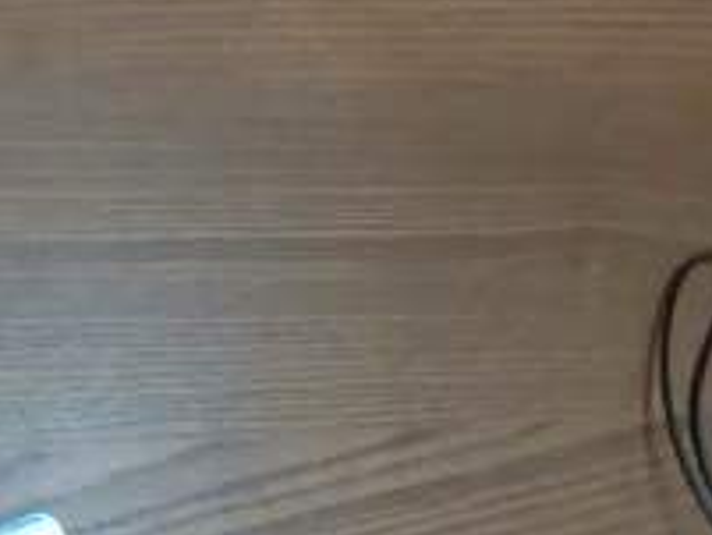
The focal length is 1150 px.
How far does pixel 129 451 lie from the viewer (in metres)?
0.48

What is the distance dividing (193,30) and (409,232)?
5.62 inches

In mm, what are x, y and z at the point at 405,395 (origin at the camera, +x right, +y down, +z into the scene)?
(23, 61, 551)

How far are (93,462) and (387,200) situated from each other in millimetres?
201

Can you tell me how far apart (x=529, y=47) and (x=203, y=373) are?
0.889ft

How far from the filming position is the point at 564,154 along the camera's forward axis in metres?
0.64

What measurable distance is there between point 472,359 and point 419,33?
17.4 centimetres

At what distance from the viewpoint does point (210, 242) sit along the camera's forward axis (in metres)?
0.53

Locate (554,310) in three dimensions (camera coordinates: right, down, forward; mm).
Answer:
(100, 23, 606)

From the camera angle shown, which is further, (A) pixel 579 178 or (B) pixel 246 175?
(A) pixel 579 178

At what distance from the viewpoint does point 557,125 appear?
64.4 centimetres

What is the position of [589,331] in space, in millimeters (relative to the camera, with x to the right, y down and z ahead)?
(119, 34, 612)

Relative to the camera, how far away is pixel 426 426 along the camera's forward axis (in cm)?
55.1

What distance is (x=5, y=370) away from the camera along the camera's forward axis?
46.7 centimetres

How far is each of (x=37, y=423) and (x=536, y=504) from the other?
247mm

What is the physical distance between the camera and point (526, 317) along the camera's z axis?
597 mm

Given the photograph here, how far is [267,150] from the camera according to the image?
1.827 ft

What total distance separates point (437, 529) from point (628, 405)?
0.442 feet

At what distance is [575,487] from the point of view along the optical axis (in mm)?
579
